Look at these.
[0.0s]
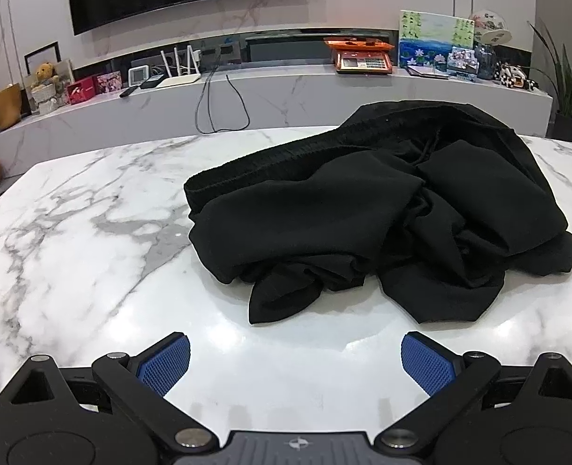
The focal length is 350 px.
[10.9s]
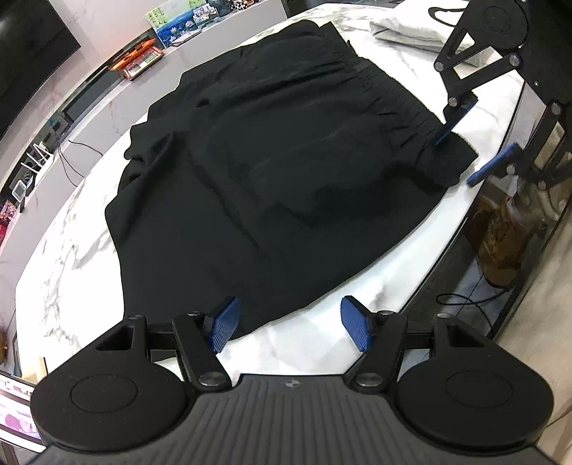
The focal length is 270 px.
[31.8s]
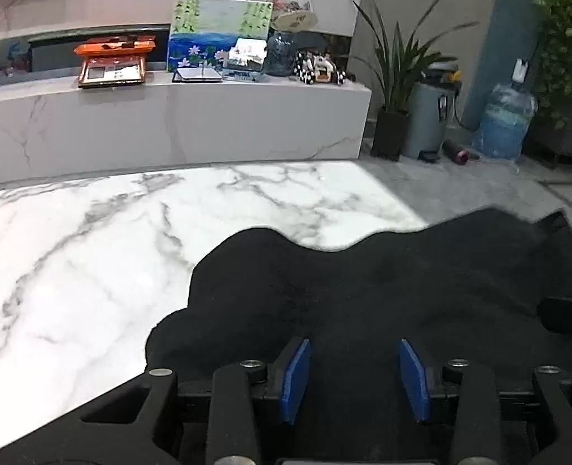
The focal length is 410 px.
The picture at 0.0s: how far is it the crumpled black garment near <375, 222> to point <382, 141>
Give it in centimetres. 12.5
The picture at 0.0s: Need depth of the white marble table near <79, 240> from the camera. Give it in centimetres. 31.6
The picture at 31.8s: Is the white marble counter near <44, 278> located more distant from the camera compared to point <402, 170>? Nope
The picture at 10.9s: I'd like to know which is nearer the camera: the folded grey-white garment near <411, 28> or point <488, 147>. point <488, 147>
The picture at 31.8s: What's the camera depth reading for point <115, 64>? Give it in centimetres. 120.9
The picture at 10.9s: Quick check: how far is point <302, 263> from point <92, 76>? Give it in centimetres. 171.3
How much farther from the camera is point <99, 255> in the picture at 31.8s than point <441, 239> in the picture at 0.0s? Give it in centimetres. 9.6
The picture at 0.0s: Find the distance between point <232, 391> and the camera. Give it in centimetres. 17.8
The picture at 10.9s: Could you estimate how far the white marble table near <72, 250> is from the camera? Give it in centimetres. 32.3
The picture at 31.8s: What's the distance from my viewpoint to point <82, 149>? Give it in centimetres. 127.3
